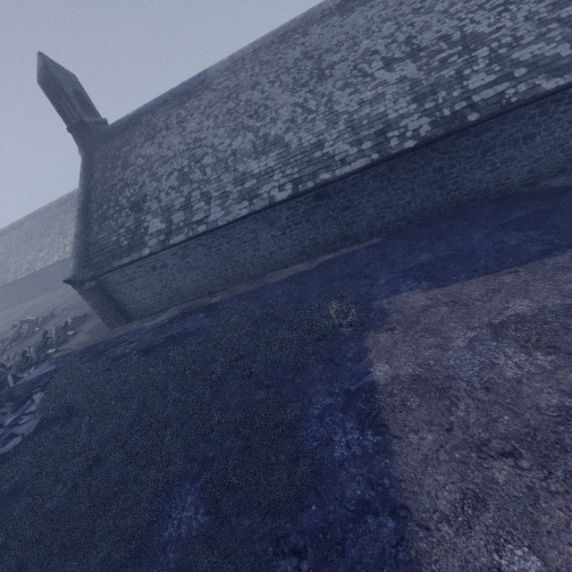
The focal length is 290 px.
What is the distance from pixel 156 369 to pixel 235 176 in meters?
8.22

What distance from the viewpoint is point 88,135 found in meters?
16.0

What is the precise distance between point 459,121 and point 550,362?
27.0ft

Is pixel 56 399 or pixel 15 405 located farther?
pixel 15 405

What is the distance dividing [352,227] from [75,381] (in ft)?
40.7

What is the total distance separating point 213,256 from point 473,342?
1028 cm

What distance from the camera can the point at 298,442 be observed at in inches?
209

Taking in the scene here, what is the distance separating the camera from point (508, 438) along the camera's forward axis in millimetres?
4250

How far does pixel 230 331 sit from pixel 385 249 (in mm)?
6326

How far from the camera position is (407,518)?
12.9ft

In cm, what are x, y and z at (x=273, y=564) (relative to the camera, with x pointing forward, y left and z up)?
(410, 17, -399)

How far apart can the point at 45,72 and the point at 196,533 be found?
2126cm

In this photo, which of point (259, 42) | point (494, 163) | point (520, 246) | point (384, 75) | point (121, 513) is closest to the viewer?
point (121, 513)

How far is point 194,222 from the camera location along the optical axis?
12.4m

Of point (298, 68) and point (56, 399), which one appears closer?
point (56, 399)

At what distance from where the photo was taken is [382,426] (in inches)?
202

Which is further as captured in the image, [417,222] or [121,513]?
[417,222]

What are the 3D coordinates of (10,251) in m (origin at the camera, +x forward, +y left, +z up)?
(37.09, 35.76, 4.46)

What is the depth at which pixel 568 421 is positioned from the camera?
4133 millimetres

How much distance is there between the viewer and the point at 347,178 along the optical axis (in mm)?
10695

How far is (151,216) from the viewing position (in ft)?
44.0

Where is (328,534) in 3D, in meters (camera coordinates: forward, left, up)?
(4.13, -0.61, -3.60)

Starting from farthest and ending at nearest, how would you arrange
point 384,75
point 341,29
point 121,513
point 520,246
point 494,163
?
point 341,29, point 384,75, point 494,163, point 520,246, point 121,513
